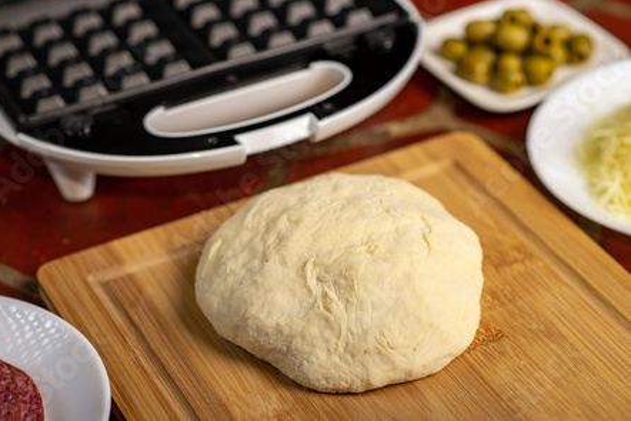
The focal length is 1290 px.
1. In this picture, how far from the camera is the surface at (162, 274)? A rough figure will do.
The camera sees the surface at (162, 274) at a depth of 67 cm.
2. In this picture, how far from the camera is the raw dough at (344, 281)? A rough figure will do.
The camera sees the raw dough at (344, 281) at a depth of 61 cm.
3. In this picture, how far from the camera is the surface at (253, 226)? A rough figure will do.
The camera sees the surface at (253, 226) at a depth of 65 cm.
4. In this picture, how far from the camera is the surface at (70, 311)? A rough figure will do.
The camera sees the surface at (70, 311) at a depth of 65 cm.
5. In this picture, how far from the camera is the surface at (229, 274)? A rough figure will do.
The camera sees the surface at (229, 274) at a depth of 63 cm.
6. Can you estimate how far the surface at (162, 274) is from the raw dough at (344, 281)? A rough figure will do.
In the real scene, the raw dough at (344, 281) and the surface at (162, 274) are separated by 11 cm, point to point.
